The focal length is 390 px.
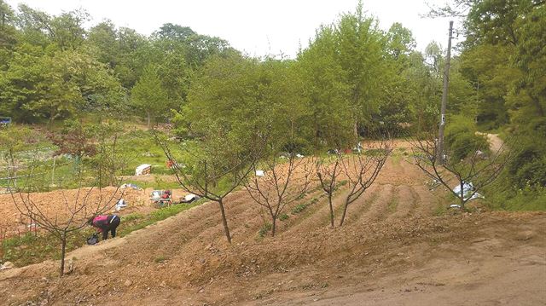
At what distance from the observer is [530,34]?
27.5 ft

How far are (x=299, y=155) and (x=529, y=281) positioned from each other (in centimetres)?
1877

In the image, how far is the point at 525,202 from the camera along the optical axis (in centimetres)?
950

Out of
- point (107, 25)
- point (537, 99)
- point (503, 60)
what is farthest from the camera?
point (107, 25)

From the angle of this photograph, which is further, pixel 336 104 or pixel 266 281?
pixel 336 104

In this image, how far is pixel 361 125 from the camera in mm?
29047

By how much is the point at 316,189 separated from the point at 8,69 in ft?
121

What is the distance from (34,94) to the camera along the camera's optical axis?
34.9 meters

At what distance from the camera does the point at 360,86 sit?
92.4 ft

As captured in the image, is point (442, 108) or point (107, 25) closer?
point (442, 108)

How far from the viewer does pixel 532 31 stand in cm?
827

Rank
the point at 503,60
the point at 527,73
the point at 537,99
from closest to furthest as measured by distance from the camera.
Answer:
1. the point at 527,73
2. the point at 537,99
3. the point at 503,60

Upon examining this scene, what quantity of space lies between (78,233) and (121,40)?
4834 cm

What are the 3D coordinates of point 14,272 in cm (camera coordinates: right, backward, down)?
(-527, -799, 244)

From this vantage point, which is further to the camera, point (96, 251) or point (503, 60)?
point (503, 60)

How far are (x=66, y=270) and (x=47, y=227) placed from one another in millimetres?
966

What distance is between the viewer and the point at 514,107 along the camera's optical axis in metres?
19.1

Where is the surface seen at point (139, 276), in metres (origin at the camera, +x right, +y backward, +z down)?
(-2.42, -7.08, 2.24)

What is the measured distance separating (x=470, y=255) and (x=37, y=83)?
37717 millimetres

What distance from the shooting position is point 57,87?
33688mm

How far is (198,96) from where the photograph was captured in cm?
2553

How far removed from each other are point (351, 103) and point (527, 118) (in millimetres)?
14550

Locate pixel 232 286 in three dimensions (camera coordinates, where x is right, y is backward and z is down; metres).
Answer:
(-0.65, -6.29, 2.15)
